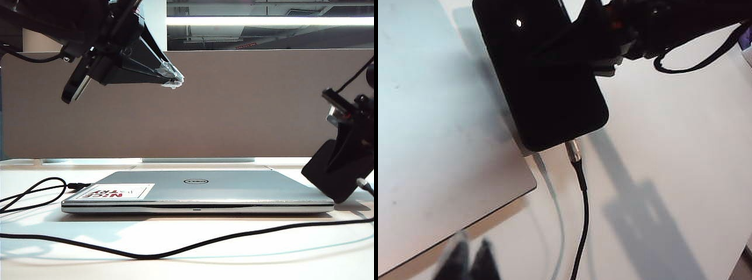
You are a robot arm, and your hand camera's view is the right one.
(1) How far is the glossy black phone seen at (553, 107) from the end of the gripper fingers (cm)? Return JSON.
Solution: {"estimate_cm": 25.5}
